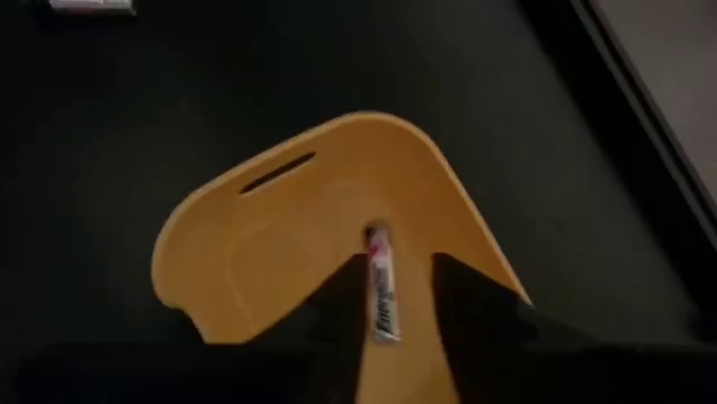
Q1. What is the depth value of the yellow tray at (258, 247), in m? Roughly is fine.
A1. 0.17m

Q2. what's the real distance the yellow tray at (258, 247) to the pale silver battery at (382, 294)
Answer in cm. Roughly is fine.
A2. 6cm

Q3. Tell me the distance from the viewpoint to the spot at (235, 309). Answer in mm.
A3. 158mm

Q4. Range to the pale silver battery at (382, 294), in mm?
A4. 173mm

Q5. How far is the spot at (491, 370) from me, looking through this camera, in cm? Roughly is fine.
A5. 7cm

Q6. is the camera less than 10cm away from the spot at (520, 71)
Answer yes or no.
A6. no

